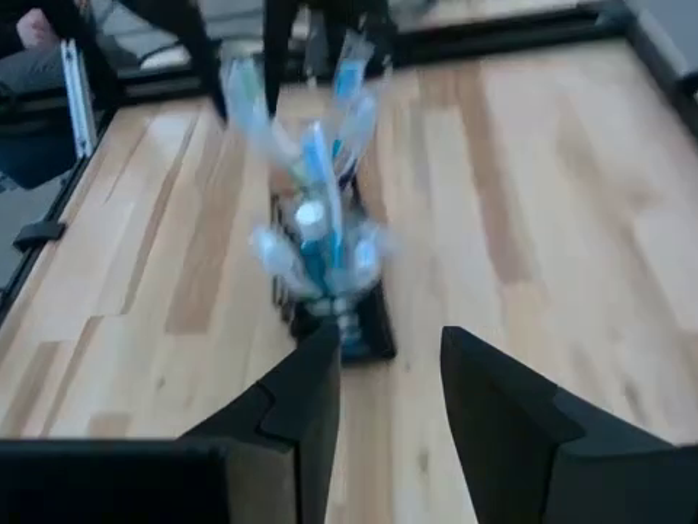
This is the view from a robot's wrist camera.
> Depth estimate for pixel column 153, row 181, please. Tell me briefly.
58.9cm.
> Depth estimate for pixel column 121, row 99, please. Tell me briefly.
70.7cm.
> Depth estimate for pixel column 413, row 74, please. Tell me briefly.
64.5cm.
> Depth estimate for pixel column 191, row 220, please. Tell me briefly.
53.4cm.
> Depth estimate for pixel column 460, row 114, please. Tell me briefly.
57.7cm.
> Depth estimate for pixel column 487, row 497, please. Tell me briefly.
7.9cm.
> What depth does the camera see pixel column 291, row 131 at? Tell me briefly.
60.7cm, roughly.
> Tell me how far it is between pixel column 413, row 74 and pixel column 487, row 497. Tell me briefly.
About 64.1cm.
